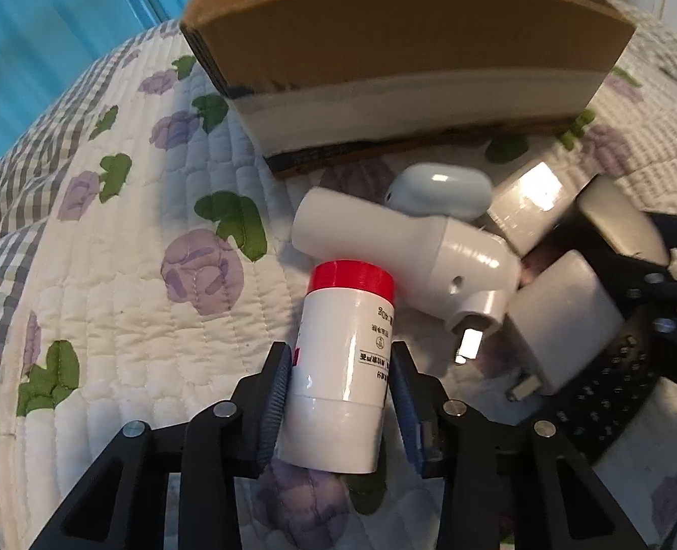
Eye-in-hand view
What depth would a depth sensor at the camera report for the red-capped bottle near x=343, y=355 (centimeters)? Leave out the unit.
10.1

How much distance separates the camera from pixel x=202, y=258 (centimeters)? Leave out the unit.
14.3

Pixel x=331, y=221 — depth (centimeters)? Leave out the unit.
13.0

